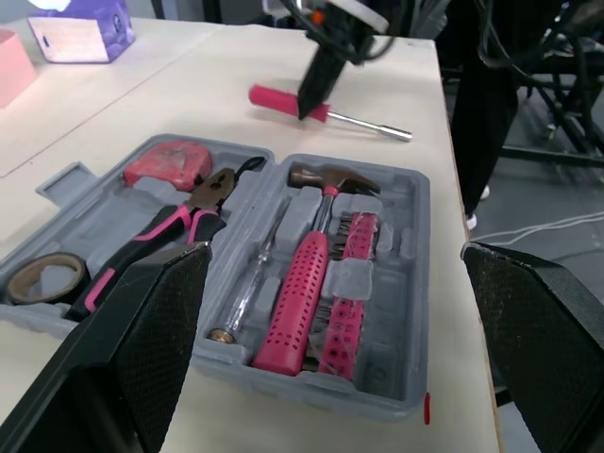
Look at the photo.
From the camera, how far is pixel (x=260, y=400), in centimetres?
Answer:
I'd say 17.6 cm.
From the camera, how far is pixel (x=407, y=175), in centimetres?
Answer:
I'd say 30.5 cm.
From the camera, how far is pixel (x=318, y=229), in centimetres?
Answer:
I'd say 25.7 cm.
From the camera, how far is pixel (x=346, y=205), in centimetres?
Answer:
I'd say 27.6 cm.
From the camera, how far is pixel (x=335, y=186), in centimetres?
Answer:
I'd say 29.2 cm.
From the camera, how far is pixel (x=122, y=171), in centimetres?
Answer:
I'd say 30.2 cm.
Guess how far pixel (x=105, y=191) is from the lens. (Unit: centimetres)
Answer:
28.3 cm or so.
